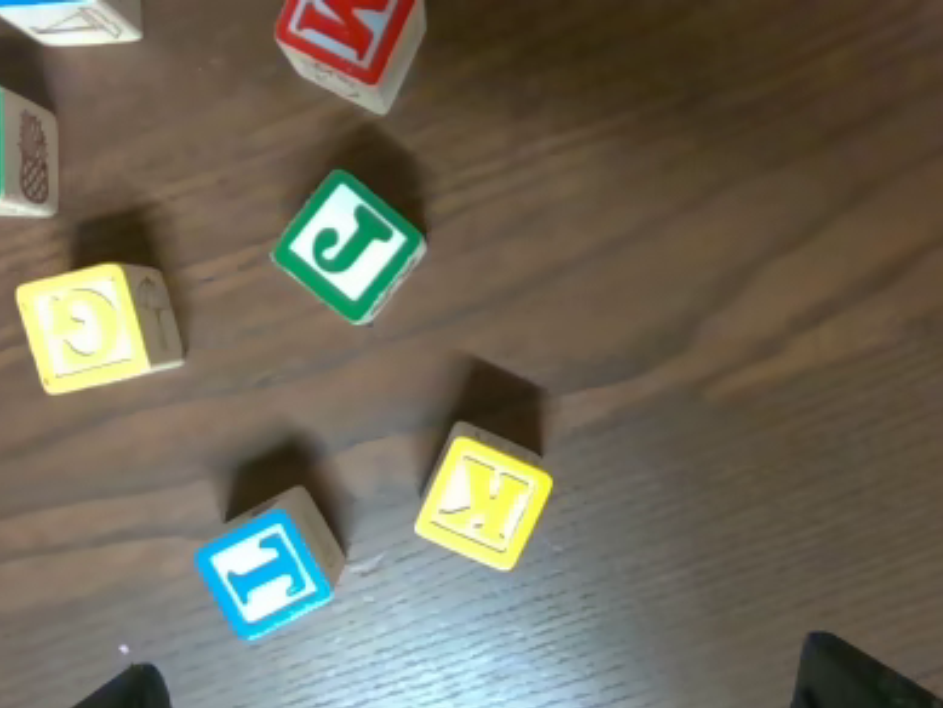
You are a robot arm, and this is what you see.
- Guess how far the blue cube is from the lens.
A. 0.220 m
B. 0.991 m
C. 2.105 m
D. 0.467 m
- A
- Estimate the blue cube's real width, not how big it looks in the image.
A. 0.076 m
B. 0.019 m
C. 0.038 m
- C
